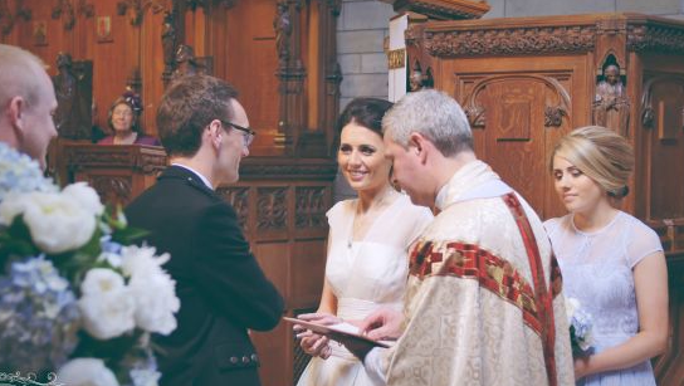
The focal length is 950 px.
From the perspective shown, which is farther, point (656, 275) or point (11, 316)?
point (656, 275)

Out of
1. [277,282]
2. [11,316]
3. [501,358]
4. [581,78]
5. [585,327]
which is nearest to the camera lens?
[11,316]

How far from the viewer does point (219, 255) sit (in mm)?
2324

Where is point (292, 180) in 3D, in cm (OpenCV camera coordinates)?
(-34, -9, 661)

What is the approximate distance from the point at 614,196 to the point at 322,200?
374 cm

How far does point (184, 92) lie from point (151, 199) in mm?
304

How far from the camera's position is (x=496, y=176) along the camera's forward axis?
2.45 m

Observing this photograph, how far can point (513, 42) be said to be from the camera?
14.3ft

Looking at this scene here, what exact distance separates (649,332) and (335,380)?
104 cm

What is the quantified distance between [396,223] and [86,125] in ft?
15.2

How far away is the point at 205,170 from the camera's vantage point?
2500mm

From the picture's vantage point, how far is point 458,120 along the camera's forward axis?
2435mm

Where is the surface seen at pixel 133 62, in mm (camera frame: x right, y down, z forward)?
(-1790, -1125, 8213)

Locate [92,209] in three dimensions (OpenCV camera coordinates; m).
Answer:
(-0.37, 0.02, 1.42)

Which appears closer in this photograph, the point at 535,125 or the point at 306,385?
the point at 306,385

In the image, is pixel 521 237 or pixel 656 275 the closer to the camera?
pixel 521 237

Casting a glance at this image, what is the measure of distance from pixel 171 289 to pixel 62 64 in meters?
6.11

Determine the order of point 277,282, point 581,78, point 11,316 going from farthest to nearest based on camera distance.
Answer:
point 277,282 > point 581,78 > point 11,316

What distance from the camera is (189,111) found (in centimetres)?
249

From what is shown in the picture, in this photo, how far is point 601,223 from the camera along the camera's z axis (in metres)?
3.30

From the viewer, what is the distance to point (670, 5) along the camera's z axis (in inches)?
242

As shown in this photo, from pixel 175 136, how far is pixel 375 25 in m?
5.09

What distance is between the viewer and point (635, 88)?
13.8ft
